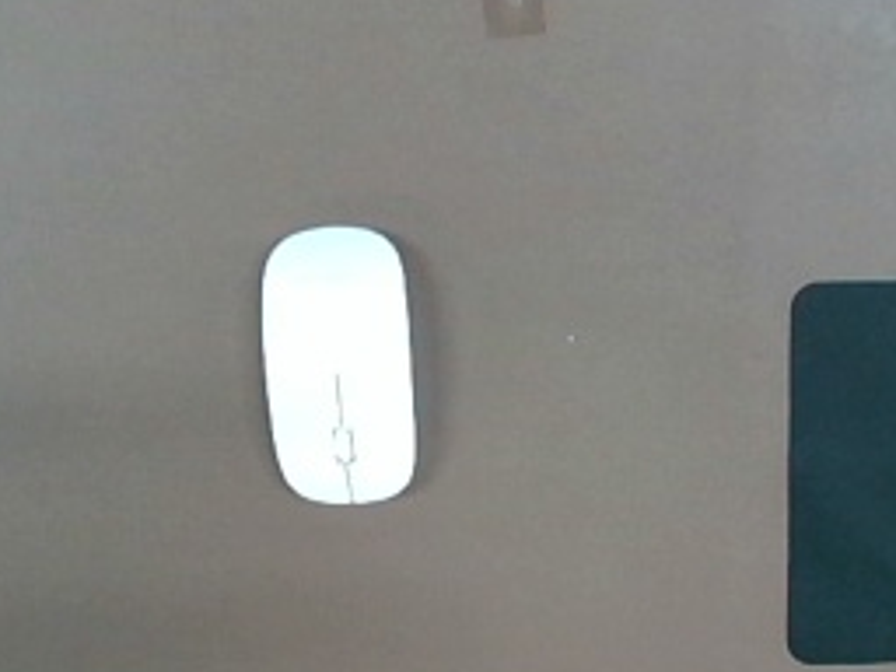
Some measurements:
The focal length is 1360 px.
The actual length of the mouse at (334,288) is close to 11.0 centimeters.
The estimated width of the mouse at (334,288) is 5.9 centimeters.
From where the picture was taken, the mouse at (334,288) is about 53.8 centimeters away.
